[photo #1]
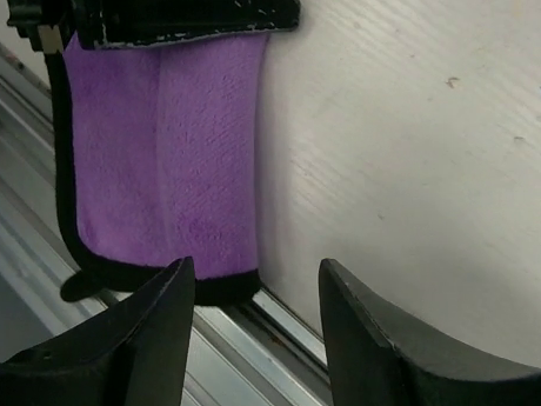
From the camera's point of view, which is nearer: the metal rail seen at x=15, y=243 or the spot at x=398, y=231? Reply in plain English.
Going with the spot at x=398, y=231.
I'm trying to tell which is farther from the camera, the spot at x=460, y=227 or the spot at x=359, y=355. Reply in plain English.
The spot at x=460, y=227 is farther.
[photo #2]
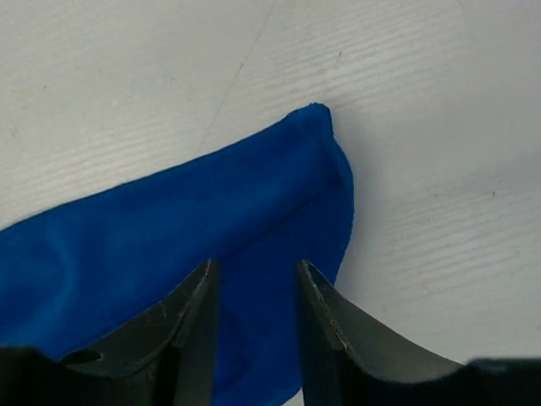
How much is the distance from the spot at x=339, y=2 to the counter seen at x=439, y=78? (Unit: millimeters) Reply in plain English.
Straight line: 58 mm.
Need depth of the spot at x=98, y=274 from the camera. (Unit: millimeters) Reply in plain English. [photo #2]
Roughly 248 mm from the viewpoint.
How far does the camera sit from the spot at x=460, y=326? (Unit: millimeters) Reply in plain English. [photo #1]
It's 175 mm away.
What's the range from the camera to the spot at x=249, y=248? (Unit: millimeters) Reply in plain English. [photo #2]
238 mm from the camera.
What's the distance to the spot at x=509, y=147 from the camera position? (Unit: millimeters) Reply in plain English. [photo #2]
About 215 mm from the camera.
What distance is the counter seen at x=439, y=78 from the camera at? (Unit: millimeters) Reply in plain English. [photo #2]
About 215 mm from the camera.
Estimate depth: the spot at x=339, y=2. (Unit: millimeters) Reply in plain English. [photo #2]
About 218 mm.
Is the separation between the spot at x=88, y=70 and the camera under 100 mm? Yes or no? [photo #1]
No.
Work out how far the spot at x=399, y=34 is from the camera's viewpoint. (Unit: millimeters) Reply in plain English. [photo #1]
Roughly 182 mm.
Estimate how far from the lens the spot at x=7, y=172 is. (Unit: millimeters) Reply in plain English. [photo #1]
280 mm.
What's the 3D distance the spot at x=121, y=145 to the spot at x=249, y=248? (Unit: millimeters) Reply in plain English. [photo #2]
approx 90 mm
